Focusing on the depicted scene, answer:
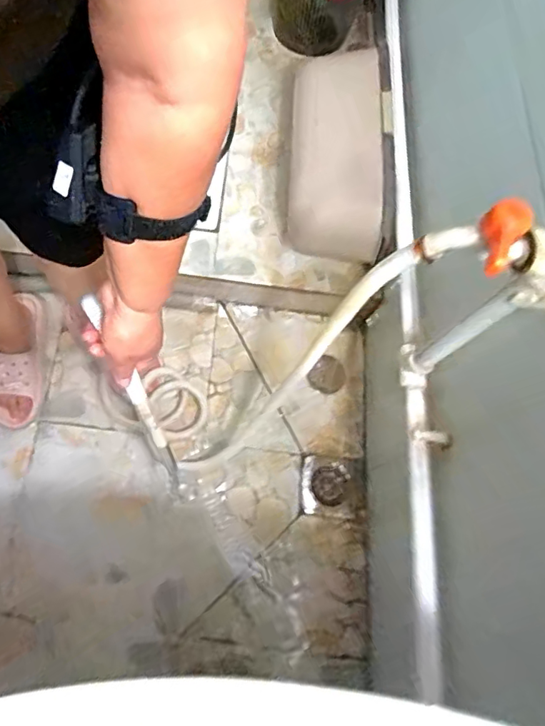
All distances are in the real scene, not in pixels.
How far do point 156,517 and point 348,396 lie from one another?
1.351 ft

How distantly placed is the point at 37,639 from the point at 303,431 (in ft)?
1.794

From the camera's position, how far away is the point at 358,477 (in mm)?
1041

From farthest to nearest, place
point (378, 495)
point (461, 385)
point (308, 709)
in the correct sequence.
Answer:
1. point (378, 495)
2. point (461, 385)
3. point (308, 709)

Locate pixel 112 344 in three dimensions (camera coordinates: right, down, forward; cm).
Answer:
(-13.4, -1.7, 44.1)

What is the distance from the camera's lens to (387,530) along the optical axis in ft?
3.330

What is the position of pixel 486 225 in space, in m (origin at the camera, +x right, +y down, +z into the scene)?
(0.162, -0.108, 0.421)

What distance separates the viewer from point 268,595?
0.973m

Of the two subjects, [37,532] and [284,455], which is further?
[284,455]

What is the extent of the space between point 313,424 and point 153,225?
0.753 m

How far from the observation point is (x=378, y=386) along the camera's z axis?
106.5cm

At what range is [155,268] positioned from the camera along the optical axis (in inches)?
15.25

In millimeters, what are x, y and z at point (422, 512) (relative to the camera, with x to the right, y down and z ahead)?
(174, 170, 709)

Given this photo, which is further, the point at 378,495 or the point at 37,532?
the point at 378,495

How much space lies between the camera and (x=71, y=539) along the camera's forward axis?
94.0 cm

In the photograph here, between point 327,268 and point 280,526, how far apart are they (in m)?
0.463

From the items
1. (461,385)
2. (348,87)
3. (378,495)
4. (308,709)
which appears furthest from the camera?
(378,495)

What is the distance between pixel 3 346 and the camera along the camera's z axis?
0.920 m

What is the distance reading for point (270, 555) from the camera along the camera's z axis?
3.234 ft

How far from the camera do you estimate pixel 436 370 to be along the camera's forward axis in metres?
0.744

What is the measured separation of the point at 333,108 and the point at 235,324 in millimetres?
448

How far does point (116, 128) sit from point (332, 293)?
75.5 centimetres
